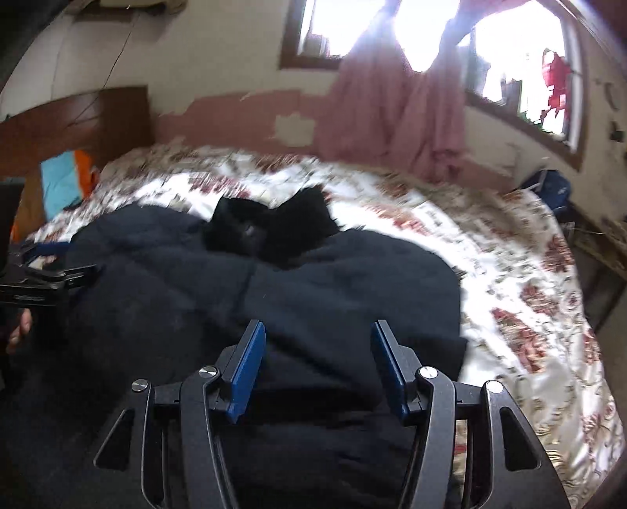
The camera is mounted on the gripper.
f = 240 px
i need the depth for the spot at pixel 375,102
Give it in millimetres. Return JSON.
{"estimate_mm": 869}
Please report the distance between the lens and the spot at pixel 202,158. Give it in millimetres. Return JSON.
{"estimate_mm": 837}
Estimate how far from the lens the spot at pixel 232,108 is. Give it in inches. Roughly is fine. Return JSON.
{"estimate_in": 40}
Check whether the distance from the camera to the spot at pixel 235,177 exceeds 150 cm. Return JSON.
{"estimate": false}
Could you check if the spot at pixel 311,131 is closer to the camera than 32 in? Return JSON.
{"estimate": false}
